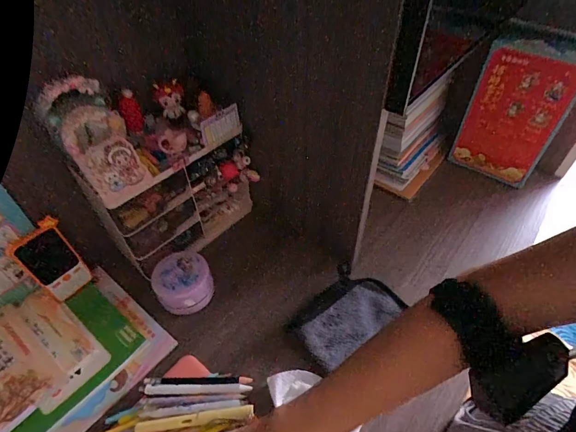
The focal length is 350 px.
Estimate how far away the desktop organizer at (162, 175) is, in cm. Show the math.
Edge pixels: (93, 78), (199, 251)
True size across the view ≈ 30.9 cm
Size in pixels = √((199 - 93)² + (251 - 78)²) = 203 px
Depth = focal length × true size / size in pixels = 350 × 30.9 / 203 = 53.3 cm
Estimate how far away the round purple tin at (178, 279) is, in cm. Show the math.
Edge pixels: (183, 250), (183, 315)
True size across the view ≈ 9.8 cm
Size in pixels = 315 - 250 = 65 px
Depth = focal length × true size / size in pixels = 350 × 9.8 / 65 = 52.8 cm
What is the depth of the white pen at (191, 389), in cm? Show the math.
Edge pixels: (144, 389), (252, 388)
True size across the view ≈ 13.8 cm
Size in pixels = √((252 - 144)² + (389 - 388)²) = 108 px
Depth = focal length × true size / size in pixels = 350 × 13.8 / 108 = 44.7 cm
